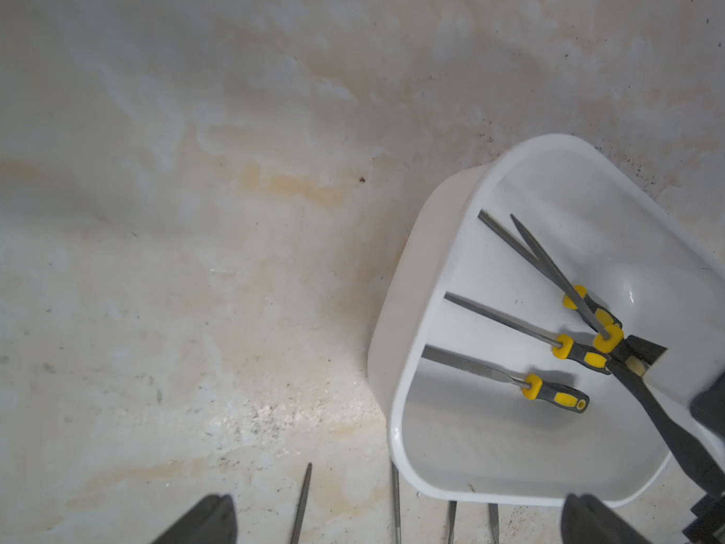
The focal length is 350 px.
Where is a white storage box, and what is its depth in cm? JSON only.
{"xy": [486, 445], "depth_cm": 23.1}
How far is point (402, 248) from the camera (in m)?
0.20
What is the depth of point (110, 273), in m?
0.15
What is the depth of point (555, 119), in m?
0.22
